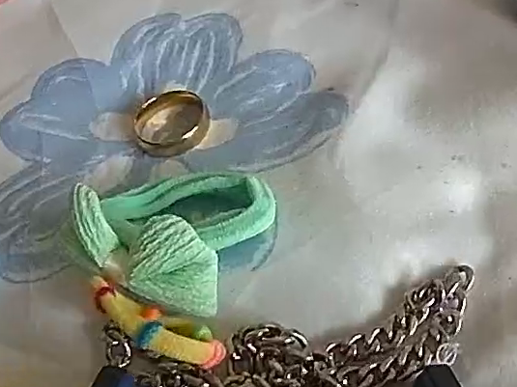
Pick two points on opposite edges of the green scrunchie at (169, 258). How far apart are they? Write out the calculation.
Actual size: about 3.8 cm
Edges: (71, 202), (226, 248)
Size in pixels = sqrt((226 - 71)^2 + (248 - 202)^2) = 162 px
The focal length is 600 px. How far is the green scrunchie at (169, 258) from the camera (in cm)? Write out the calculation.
Distance = focal length * actual size / size in pixels = 600 * 3.8 / 162 = 14.1 cm
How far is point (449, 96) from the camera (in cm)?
15.7
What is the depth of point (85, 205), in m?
0.132
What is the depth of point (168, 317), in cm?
12.8
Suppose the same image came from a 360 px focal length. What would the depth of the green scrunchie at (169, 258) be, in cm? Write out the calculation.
Distance = focal length * actual size / size in pixels = 360 * 3.8 / 162 = 8.4 cm
